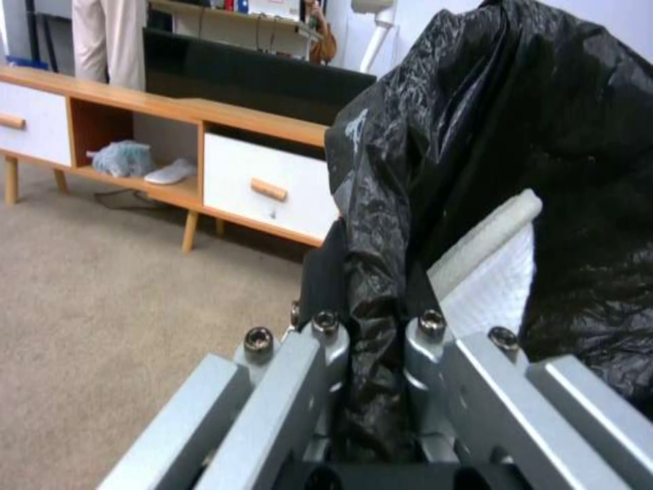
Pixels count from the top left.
(1) Give me the range from the camera to the spot at pixel (420,188).
Solution: 5.2 in
(2) Give me the range from the camera to the spot at pixel (188,278).
Solution: 42.0 in
(3) Give me the range from the camera to the spot at pixel (235,318).
Solution: 37.0 in
(4) Give me the range from the camera to the spot at pixel (67,38).
Solution: 105.4 in
(5) Give me the range from the camera to the spot at pixel (520,107).
Solution: 6.2 in
(6) Give me the range from the camera to the spot at pixel (271,134).
Solution: 39.4 in
